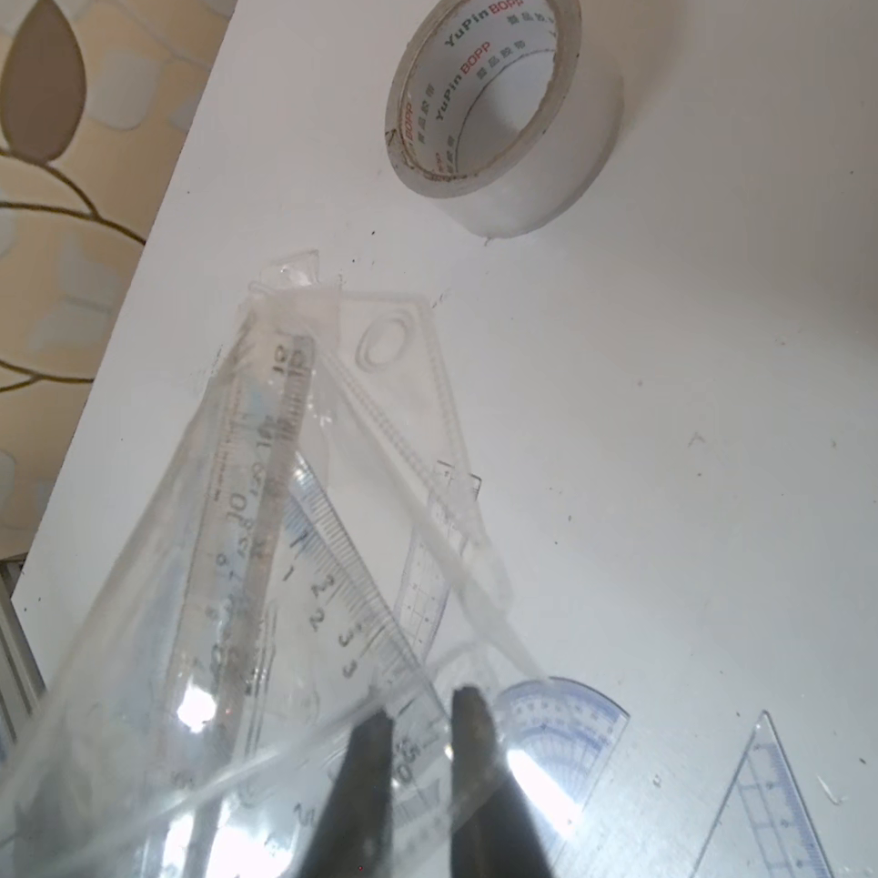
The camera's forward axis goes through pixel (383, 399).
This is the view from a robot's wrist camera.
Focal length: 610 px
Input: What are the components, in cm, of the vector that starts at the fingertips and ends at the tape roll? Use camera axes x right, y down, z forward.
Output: 4.8, -18.3, 20.9
